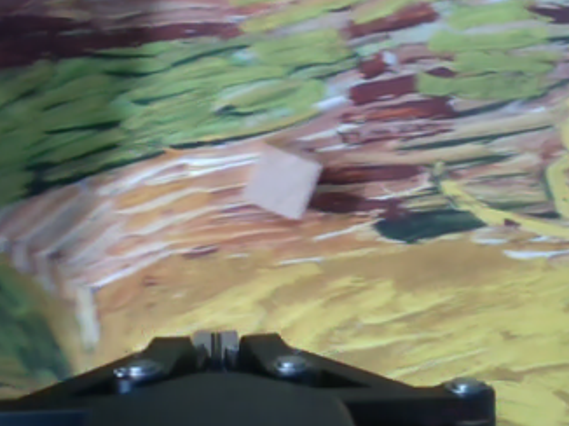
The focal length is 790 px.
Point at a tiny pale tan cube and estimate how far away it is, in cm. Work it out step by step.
Location: (285, 173)
Edge pixels: (253, 169), (310, 194)
Size in pixels = sqrt((310 - 253)^2 + (194 - 169)^2) = 62 px
Actual size ≈ 3.1 cm
Distance from the camera = focal length * actual size / size in pixels = 790 * 3.1 / 62 = 39.5 cm
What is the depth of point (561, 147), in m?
0.400
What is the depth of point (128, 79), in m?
0.418
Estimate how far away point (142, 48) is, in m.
0.416
